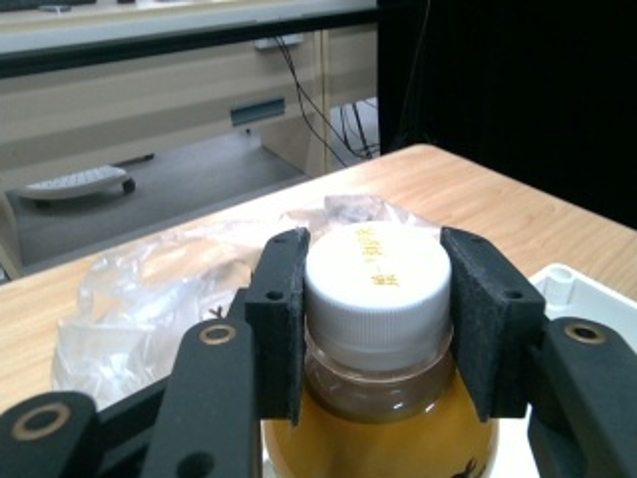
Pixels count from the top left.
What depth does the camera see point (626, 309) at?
273 millimeters
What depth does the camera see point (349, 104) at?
1764 millimeters
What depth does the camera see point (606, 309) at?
284 millimeters
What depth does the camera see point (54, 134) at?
1259 millimeters
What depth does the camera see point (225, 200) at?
1790 millimeters
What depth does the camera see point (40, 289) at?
439 millimeters
